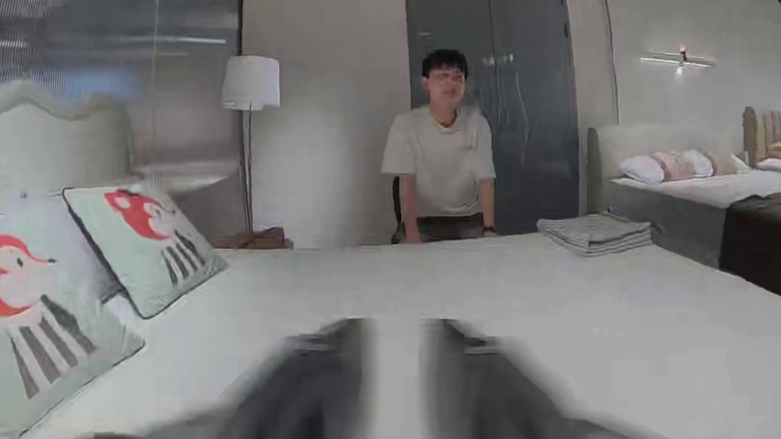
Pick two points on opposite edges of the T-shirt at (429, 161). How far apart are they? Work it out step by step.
True span ≈ 46.2 cm
Endpoints: (382, 161), (492, 161)
Apparent span = 492 − 382 = 110 px
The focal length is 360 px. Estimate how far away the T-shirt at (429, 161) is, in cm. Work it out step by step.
Depth = focal length × true span / apparent span = 360 × 46.2 / 110 = 151.2 cm
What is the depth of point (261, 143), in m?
2.705
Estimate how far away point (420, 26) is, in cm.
277.4
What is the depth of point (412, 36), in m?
2.774
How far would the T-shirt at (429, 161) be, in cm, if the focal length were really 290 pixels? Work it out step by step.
Depth = focal length × true span / apparent span = 290 × 46.2 / 110 = 121.8 cm
